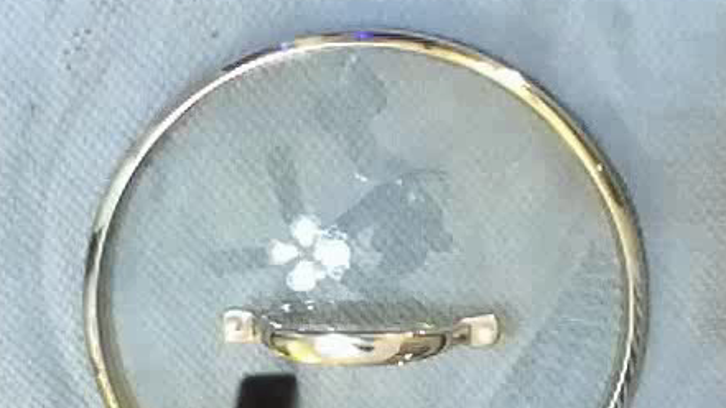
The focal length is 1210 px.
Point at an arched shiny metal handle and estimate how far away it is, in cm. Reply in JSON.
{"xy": [308, 343], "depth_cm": 55.7}
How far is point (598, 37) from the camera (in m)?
0.53
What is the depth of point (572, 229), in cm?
54.5
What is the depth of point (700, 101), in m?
0.53
